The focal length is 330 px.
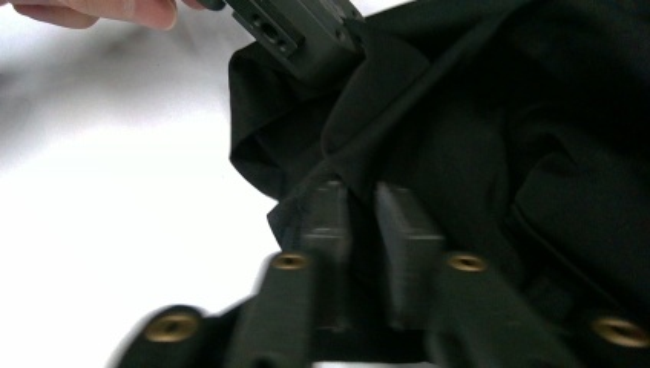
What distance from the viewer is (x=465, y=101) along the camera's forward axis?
0.421ft

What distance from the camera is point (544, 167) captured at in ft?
0.356

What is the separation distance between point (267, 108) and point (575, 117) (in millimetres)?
111

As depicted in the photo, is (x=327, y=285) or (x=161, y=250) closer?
(x=327, y=285)

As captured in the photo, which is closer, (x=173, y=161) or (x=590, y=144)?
(x=590, y=144)

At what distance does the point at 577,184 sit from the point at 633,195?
0.53 inches

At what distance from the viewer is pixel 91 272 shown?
0.144 m

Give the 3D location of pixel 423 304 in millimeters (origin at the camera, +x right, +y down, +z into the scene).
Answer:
(21, 25, 70)

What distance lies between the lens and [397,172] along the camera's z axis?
106mm

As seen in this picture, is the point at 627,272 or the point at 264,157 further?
the point at 264,157

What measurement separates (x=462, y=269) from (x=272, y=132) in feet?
0.283

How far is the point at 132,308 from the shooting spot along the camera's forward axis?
133mm

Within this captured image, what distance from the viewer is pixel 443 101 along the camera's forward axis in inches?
4.95

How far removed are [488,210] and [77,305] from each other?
0.164 meters

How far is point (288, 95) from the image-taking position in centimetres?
13.2

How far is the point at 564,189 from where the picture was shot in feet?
0.330

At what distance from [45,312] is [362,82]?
0.525ft

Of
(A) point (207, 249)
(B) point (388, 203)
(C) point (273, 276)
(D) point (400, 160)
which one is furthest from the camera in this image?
(A) point (207, 249)

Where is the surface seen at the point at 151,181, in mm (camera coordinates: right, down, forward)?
(-82, -1, 158)

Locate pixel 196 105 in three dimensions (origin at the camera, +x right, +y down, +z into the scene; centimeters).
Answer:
(-6.6, -4.1, 17.2)

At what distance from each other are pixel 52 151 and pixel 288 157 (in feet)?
0.474

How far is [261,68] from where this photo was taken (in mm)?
139

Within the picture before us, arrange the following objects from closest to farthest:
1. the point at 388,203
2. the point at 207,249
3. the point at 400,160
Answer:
1. the point at 388,203
2. the point at 400,160
3. the point at 207,249
